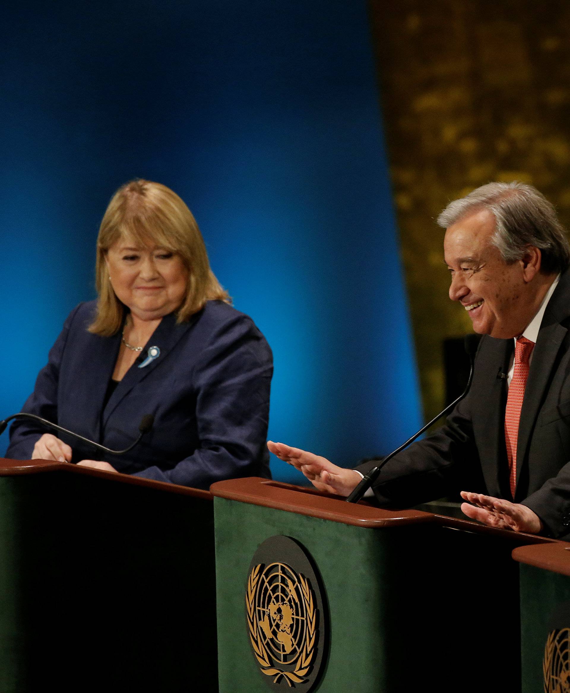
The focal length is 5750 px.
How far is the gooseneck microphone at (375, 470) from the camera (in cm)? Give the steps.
Edges: (480, 335), (356, 502)
Physical span parallel to the image plane ≈ 30.6 cm
Span in pixels = sqrt((480 - 356)^2 + (502 - 335)^2) = 208 px
Depth = focal length * physical span / span in pixels = 5750 * 30.6 / 208 = 845.9 cm
